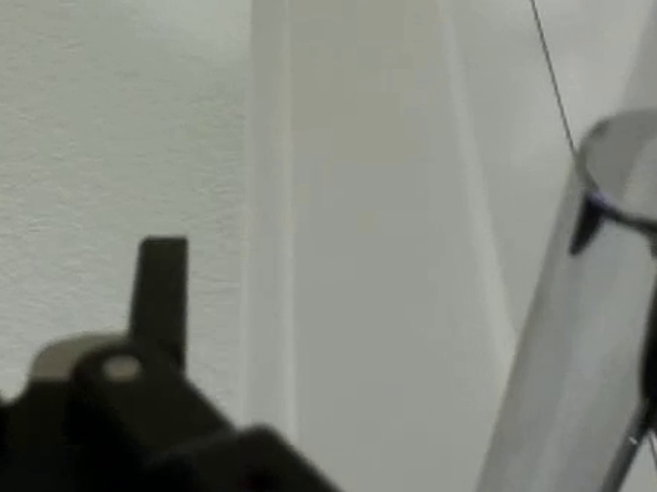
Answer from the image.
The z-distance from the camera to the spot at (300,94) is 373 mm.
Given the spot at (140,63) and the spot at (409,50), the farther one from the lens is the spot at (140,63).
The camera's distance to the spot at (390,339) comes out to 305 mm.
The depth of the spot at (369,370) minus the depth of the spot at (84,369) comes out to 180 mm.
The image puts the spot at (638,348) at a depth of 131 mm.
